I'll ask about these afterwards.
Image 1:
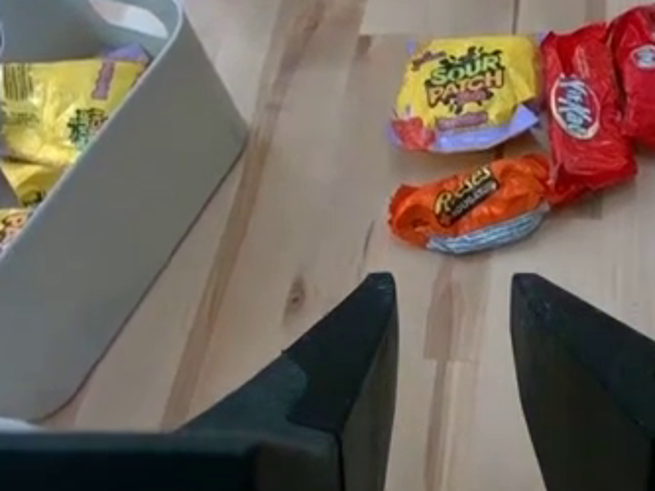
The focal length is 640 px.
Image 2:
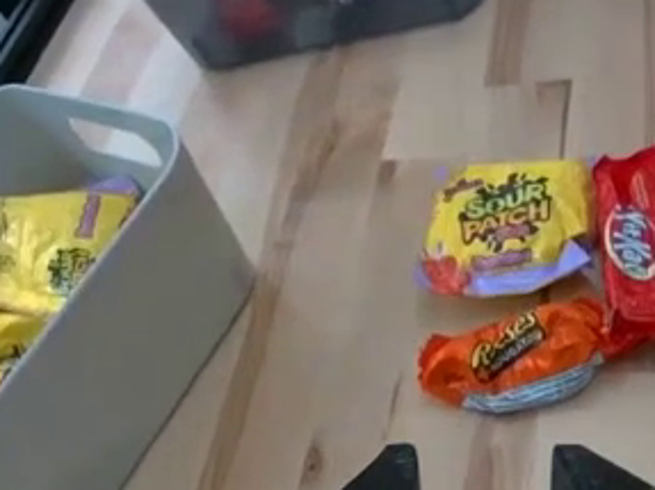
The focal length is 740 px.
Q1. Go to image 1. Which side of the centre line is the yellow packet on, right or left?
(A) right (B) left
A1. A

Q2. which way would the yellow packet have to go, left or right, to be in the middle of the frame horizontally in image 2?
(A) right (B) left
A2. B

